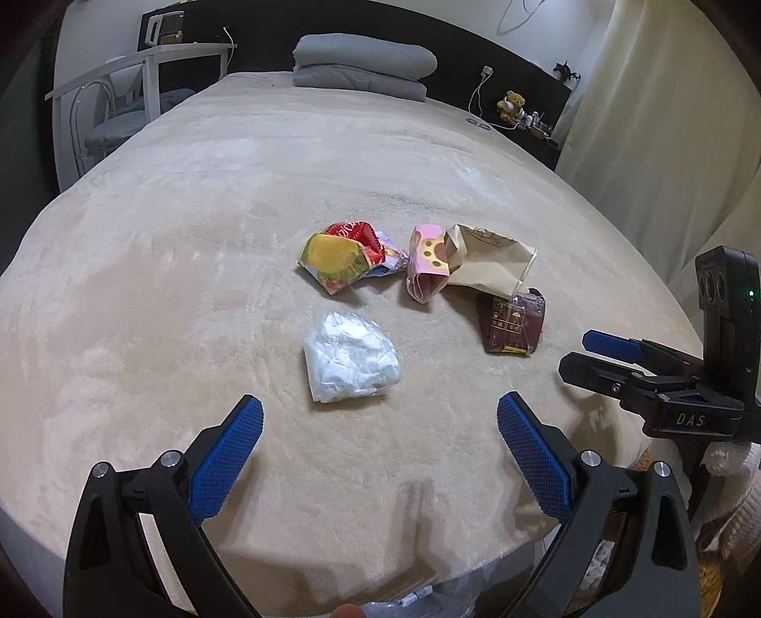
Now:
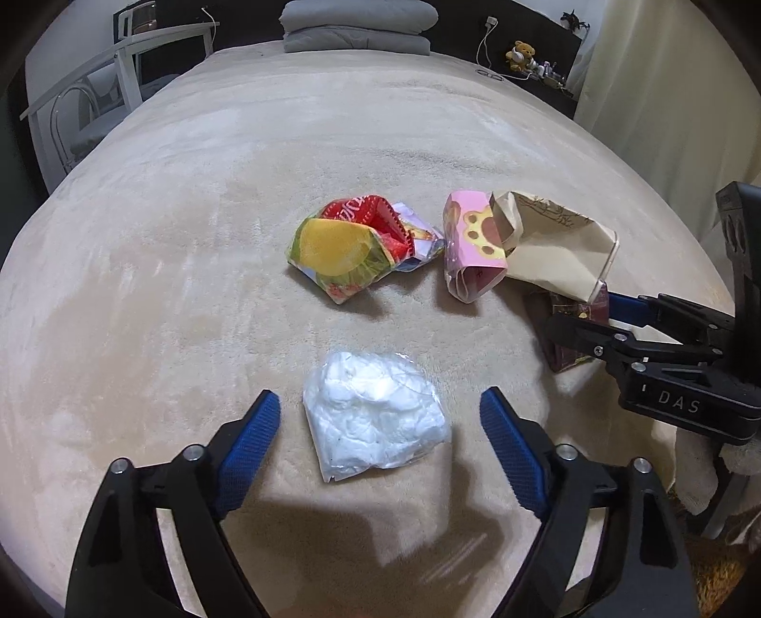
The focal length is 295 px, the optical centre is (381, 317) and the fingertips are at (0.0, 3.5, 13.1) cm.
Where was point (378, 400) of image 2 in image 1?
[355, 337]
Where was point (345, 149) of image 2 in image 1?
[342, 188]
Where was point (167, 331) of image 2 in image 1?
[204, 297]
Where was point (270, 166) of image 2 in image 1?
[285, 194]
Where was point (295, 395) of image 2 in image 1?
[296, 348]
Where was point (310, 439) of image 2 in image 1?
[305, 375]
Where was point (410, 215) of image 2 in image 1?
[386, 239]
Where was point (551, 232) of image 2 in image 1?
[486, 251]
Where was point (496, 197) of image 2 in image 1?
[447, 229]
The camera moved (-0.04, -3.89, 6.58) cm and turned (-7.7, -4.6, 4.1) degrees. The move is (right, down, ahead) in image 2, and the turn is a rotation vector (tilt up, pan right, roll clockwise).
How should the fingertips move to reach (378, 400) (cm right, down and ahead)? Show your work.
Match in image 1: (355, 337)
Lens distortion: small
Corrected for the turn = (355, 337) rotated by (7.7, 4.6, -4.1) degrees = (379, 298)
Shift in y = 298 - 400 = -102 px
Pixels from centre = 298 - 317 = -19 px
Depth = (focal length * move down - pixels from centre * move ahead) / shift = (295 * (-3.89) - (-19) * 6.58) / (-102) = (-1147.55 - (-125.02)) / (-102) = -1022.53 / (-102) = 10.0 cm
Right of the camera = (x - centre x) * depth / focal length = (378 - 381) * 10.0 / 295 = -0.1 cm
Down from the camera = (y - centre y) * depth / focal length = (400 - 317) * 10.0 / 295 = 2.8 cm
Offset = (right, down, depth) - fingertips = (-0.1, 2.8, 10.0) - (0.0, 3.5, 13.1) = (-0.1, -0.7, -3.1) cm
Would closing now pinch that exact spot? maybe
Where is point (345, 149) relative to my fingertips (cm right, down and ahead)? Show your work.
Match in image 1: (342, 188)
Lens distortion: too large to triangulate
Estimated depth: about 22.2 cm
Right of the camera: about -3.1 cm
Down from the camera: about -14.4 cm
Offset = (right, down, depth) - fingertips = (-3.1, -14.4, 22.2) - (0.0, 3.5, 13.1) = (-3.1, -17.9, 9.1) cm
Would closing now pinch that exact spot? no
